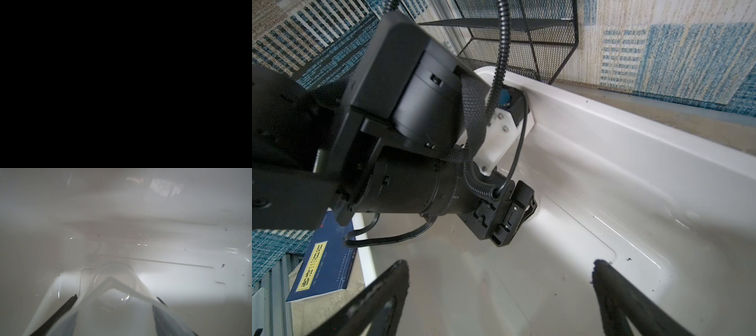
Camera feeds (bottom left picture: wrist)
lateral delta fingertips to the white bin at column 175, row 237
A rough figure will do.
87 mm to the right

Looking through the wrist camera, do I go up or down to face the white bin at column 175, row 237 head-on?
up

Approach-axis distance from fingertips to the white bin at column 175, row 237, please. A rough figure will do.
64 mm

